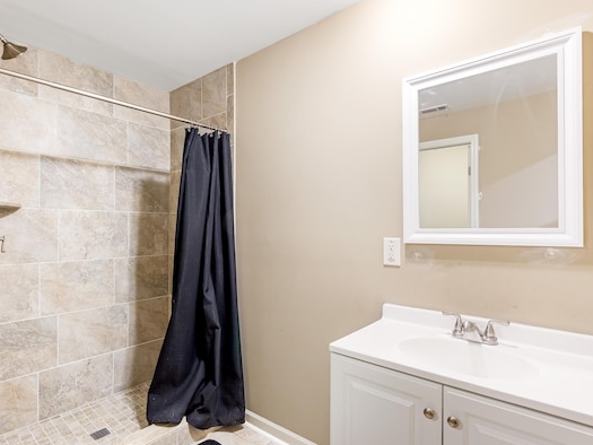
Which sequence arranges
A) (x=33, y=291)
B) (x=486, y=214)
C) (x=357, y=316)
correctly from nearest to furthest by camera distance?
(x=486, y=214) → (x=357, y=316) → (x=33, y=291)

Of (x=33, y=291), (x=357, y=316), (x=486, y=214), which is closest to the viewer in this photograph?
(x=486, y=214)

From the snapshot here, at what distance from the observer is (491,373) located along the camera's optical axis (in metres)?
1.24

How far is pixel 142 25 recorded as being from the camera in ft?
5.96

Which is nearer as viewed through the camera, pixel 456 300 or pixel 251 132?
pixel 456 300

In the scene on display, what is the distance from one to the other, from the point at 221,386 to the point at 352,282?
1086 millimetres

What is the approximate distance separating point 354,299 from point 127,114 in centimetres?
209

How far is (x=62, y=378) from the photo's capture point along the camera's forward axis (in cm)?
213

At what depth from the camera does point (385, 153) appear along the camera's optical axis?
158cm

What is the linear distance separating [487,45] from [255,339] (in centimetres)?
192

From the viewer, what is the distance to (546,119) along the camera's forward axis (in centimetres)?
122

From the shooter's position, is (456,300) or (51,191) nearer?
(456,300)

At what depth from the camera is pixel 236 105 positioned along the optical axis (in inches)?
87.5

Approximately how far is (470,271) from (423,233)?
23 centimetres

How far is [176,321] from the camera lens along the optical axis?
196 centimetres

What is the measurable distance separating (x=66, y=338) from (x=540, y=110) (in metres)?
2.78

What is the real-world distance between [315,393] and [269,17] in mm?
2020

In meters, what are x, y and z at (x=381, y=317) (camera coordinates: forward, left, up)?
(1.60, -0.39, -0.44)

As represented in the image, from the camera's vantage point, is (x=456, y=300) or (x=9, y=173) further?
(x=9, y=173)

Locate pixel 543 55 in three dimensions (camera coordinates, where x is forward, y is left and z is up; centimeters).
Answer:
(121, -88, 59)

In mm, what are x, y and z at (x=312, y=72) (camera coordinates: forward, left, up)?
(1842, -86, 822)

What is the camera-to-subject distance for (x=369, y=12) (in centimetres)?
163

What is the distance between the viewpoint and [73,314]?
2185mm
